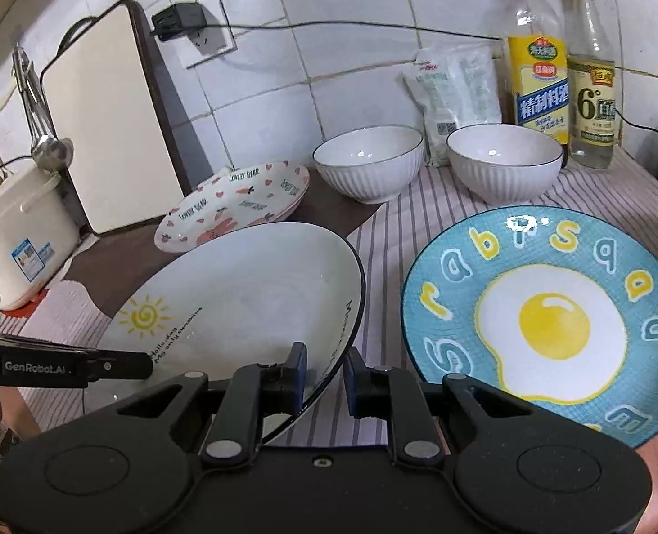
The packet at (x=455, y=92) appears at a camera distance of 337 mm.
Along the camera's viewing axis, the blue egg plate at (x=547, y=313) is 185 mm out.
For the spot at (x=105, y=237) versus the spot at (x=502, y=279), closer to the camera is the spot at (x=502, y=279).
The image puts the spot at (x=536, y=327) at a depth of 181 mm.
